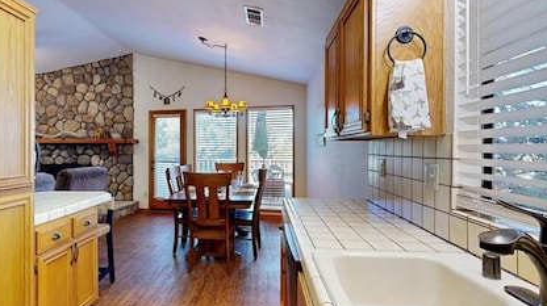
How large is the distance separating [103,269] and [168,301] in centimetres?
81

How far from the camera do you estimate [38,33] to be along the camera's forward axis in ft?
15.3

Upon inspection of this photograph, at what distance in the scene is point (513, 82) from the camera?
3.76 feet

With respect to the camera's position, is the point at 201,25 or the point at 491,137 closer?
the point at 491,137

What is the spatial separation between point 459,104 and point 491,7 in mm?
348

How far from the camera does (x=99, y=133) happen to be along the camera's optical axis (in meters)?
6.45

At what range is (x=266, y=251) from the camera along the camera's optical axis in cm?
398

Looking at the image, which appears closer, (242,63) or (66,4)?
(66,4)

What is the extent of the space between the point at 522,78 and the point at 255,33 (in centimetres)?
305

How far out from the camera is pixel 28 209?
62.1 inches

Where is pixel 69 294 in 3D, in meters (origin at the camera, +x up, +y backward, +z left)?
(-0.88, -1.98, 1.27)

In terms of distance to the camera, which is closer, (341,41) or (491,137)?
(491,137)

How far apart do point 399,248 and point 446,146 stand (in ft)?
1.58

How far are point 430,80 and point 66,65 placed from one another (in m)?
7.18

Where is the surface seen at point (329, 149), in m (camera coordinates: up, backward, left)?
(0.05, -4.35, -0.67)

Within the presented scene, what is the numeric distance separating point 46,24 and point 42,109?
2978mm

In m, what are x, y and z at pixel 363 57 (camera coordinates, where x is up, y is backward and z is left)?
(0.40, -1.47, -0.37)

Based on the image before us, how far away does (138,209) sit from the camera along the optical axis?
6419mm

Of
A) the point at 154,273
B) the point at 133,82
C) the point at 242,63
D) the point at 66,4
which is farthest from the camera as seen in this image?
the point at 133,82

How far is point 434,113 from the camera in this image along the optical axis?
1.44 meters

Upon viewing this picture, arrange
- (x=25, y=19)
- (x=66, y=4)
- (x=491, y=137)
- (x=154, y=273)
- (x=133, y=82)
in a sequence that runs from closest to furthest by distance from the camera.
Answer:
1. (x=491, y=137)
2. (x=25, y=19)
3. (x=154, y=273)
4. (x=66, y=4)
5. (x=133, y=82)

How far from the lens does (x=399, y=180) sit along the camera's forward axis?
190 centimetres

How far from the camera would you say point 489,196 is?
1.27 m
